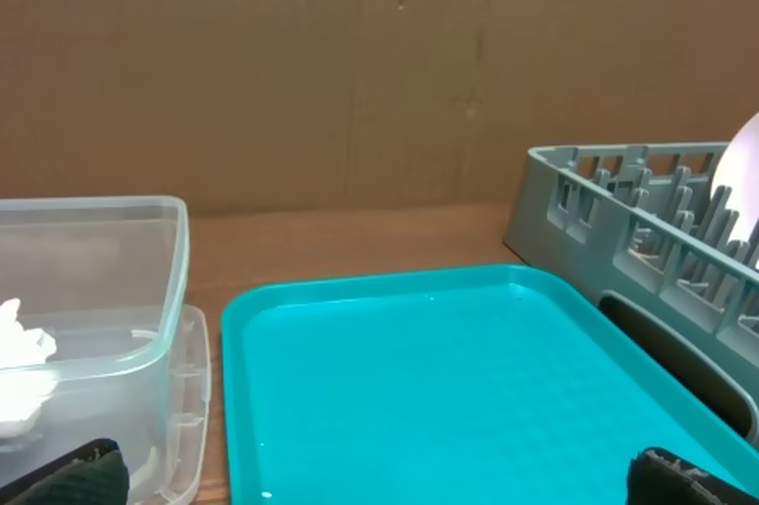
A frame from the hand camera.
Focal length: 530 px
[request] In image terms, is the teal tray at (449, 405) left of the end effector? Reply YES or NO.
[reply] NO
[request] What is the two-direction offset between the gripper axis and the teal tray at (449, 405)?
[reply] 0.046 m right and 0.155 m down
